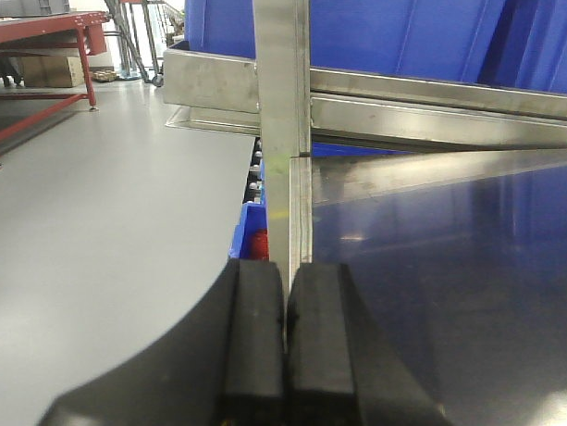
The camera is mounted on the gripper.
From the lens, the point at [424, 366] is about twenty-eight centimetres away.
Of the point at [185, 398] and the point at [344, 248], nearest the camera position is the point at [185, 398].
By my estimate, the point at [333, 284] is ten centimetres from the camera.
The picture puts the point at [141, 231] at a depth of one hundred eighty-five centimetres.
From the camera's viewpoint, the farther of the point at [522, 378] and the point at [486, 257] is the point at [486, 257].
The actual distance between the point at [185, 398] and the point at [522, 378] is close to twenty-seven centimetres.
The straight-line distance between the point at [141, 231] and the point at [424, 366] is one hundred seventy-one centimetres.
